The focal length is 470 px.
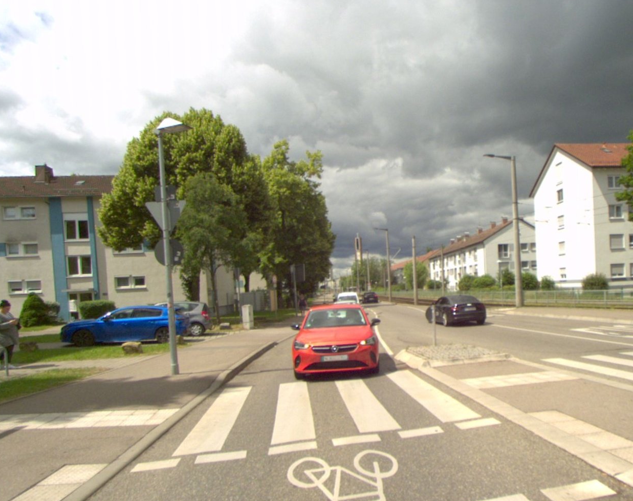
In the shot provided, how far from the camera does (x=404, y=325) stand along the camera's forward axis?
895 inches

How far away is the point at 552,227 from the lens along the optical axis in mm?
47764

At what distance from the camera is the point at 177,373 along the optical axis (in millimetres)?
10356

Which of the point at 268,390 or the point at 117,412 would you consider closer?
the point at 117,412

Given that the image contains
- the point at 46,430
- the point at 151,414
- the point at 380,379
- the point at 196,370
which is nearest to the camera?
the point at 46,430

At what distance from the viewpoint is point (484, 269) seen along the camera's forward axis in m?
69.3

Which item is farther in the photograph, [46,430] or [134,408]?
[134,408]

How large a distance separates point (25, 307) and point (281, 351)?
25.8 meters

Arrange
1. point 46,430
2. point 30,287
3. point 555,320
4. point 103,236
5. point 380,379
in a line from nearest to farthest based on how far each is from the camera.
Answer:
point 46,430 < point 380,379 < point 555,320 < point 103,236 < point 30,287

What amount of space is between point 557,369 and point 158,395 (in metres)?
7.55

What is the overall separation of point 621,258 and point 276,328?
3295 cm

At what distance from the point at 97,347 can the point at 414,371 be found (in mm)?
13863

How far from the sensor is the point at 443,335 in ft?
53.9

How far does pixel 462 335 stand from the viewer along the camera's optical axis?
1595 centimetres

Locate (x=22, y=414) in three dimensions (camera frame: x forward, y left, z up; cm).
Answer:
(775, 434, -253)

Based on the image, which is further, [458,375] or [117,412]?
[458,375]

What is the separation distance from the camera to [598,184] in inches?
1544

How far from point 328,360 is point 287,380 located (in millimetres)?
1631

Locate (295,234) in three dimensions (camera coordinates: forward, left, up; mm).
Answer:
(49560, 1606, 1374)

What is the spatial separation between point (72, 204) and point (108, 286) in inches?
247

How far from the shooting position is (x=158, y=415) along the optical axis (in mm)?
7436

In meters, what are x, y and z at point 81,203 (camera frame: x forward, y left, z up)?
(37.71, 16.23, 3.08)

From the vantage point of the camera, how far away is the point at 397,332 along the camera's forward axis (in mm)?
19594
